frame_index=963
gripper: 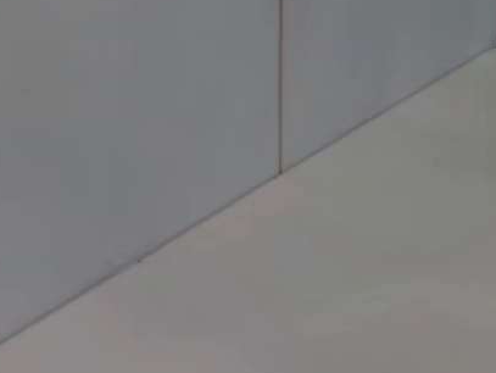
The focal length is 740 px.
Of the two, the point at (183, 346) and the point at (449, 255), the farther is the point at (449, 255).
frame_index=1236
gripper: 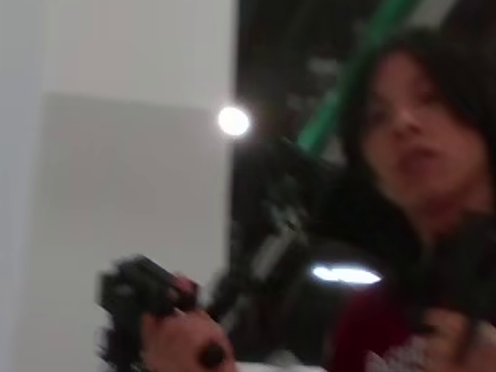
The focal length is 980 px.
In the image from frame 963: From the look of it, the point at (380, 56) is 60.5 centimeters from the camera.
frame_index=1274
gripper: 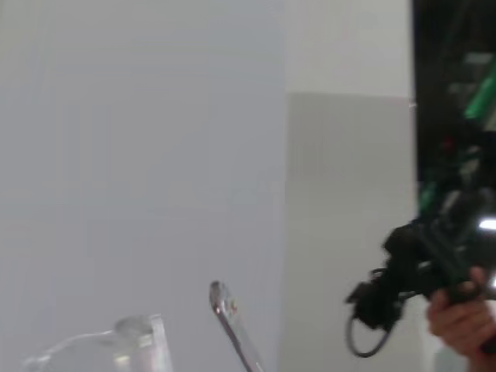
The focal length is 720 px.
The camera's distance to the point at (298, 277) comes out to 199.2 centimeters.
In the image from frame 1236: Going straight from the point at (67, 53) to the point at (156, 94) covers 22.2 centimeters.
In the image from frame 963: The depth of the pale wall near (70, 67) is 34.9 centimeters.
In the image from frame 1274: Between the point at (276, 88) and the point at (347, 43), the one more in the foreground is the point at (276, 88).
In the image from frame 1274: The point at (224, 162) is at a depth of 89.6 centimeters.
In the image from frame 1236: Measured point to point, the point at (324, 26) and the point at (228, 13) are 396.5 centimeters apart.
